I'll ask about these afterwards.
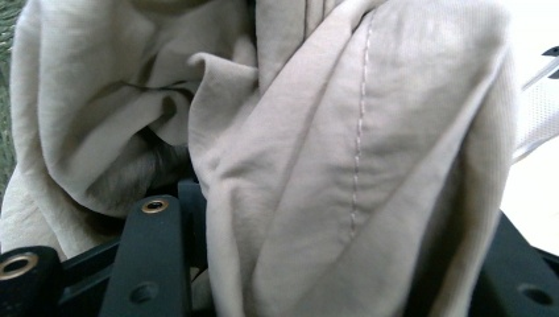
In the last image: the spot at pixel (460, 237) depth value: 6 centimeters
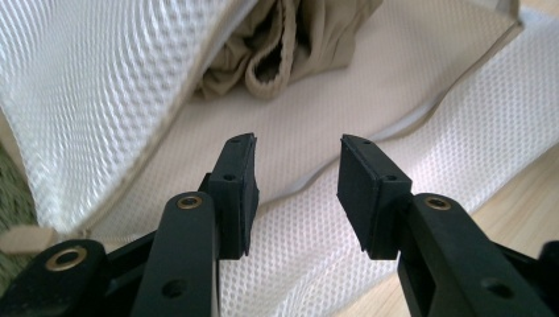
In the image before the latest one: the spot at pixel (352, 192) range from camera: 6 centimeters
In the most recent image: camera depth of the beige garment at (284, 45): 20 centimeters
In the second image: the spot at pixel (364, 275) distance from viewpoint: 17 centimeters
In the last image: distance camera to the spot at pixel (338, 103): 23 centimeters
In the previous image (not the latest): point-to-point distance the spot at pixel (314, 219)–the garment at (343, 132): 2 centimeters
